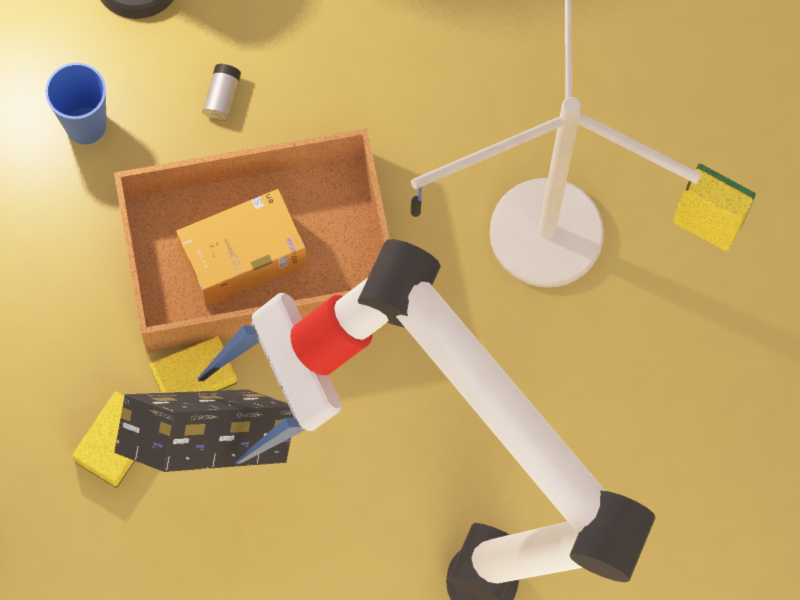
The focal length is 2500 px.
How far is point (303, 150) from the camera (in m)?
2.94
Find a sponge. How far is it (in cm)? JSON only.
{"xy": [190, 366], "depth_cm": 288.7}
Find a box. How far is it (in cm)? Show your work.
Location: (242, 247)
Endpoints: (189, 269), (294, 225)
Size in the image = √((294 − 189)² + (269 − 225)²) = 114 px
Actual size ≈ 13.2 cm
Distance from the camera = focal length × actual size / size in the image = 2500 × 13.2 / 114 = 289.5 cm
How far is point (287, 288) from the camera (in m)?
2.94
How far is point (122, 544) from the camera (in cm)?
284.8
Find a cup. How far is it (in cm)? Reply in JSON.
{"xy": [78, 101], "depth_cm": 299.1}
